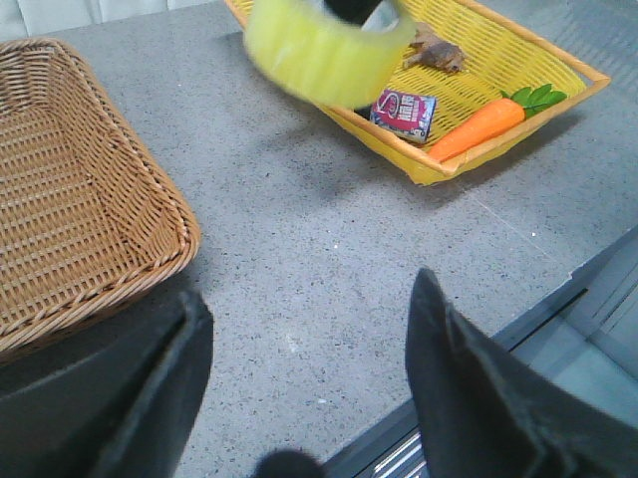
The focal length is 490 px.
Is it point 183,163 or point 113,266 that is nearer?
point 113,266

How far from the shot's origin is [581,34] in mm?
764

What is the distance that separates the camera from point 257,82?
0.599 m

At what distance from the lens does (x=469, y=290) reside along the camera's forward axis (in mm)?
396

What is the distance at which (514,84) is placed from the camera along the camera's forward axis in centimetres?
59.8

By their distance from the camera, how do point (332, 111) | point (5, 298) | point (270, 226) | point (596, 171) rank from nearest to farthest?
point (5, 298) → point (270, 226) → point (332, 111) → point (596, 171)

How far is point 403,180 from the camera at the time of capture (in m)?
0.486

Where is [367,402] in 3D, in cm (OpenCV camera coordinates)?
(3.1, 12.3, 32.4)

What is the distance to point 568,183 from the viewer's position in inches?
19.73

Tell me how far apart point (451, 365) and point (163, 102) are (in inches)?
20.76

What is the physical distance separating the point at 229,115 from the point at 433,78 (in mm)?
263

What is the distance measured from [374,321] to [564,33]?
633 mm

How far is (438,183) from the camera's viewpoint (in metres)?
0.486

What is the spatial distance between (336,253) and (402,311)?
0.243 feet

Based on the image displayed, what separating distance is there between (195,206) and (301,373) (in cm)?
18.6

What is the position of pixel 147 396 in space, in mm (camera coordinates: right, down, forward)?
(-28, 29, 79)

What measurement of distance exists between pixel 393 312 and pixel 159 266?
17.5 cm

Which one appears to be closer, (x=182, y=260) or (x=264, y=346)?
(x=182, y=260)

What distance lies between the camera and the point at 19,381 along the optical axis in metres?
0.317

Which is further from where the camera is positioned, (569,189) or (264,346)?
(569,189)

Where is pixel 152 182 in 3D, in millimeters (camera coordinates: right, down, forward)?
(-123, -25, 360)

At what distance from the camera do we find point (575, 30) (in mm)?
772

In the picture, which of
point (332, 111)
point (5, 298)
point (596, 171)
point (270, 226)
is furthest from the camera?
point (596, 171)
